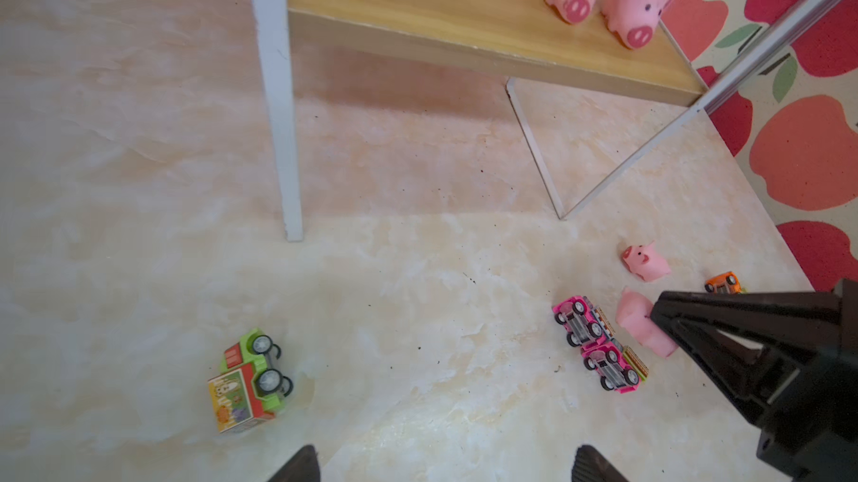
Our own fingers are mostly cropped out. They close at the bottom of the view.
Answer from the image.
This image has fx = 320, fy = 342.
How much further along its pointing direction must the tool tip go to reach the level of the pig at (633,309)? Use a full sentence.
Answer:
The fingertips would draw even with the pig at (633,309) after a forward move of 114 mm.
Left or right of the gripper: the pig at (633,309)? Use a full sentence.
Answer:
The side of the gripper that the pig at (633,309) is on is the right.
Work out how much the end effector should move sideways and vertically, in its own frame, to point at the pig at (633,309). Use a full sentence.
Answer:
To line the gripper up with the pig at (633,309) in its own frame, it should move 120 mm right and 22 mm down.
